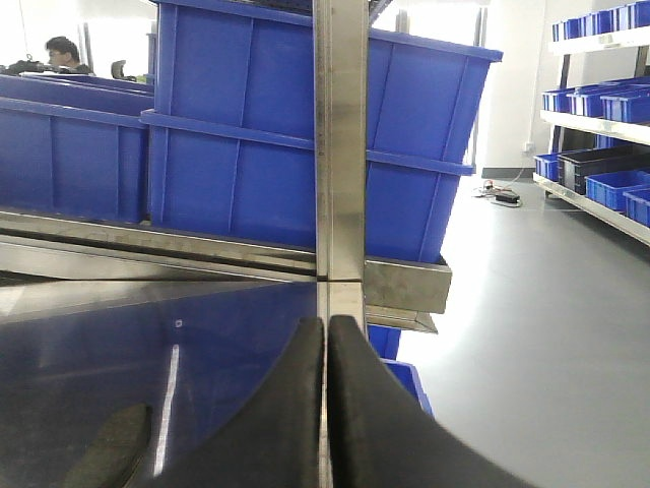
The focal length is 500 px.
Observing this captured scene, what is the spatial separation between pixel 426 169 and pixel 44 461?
54.3 centimetres

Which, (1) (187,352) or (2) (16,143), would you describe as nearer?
(1) (187,352)

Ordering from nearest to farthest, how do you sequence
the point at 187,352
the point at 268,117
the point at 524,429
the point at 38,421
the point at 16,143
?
the point at 38,421, the point at 187,352, the point at 268,117, the point at 16,143, the point at 524,429

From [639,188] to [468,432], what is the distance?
2.357m

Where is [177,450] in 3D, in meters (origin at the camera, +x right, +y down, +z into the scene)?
(-0.104, 0.158, 0.358)

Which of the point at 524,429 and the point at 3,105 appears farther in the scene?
the point at 524,429

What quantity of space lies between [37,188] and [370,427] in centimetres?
84.0

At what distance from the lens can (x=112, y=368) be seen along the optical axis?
0.460 metres

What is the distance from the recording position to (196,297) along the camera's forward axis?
24.07 inches

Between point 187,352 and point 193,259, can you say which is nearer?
point 187,352

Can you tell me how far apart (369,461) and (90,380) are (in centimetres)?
44.4

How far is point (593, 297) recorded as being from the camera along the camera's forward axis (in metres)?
2.583

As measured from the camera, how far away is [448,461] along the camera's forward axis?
0.209 ft

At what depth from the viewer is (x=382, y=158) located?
696 millimetres

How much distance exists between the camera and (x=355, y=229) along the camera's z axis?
64.1 cm

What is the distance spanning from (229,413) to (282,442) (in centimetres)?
35.6

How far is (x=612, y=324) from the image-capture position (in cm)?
231.3

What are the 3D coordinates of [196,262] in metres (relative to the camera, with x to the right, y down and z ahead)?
(-0.175, 0.047, 0.689)

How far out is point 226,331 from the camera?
530 mm

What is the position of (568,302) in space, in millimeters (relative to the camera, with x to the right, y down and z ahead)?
(1220, 372, 2528)

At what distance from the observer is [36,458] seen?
350 millimetres

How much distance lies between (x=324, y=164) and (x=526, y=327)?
6.506ft

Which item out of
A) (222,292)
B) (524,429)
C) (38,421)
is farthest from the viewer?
(524,429)
